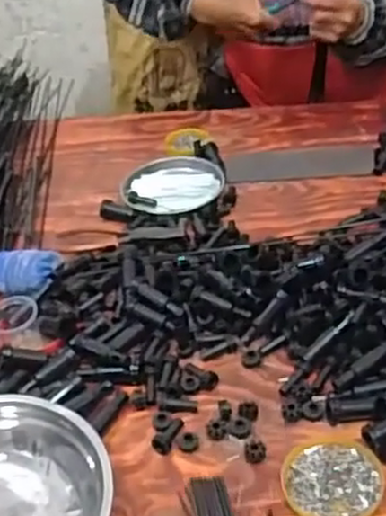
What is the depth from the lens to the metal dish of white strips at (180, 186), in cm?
95.9
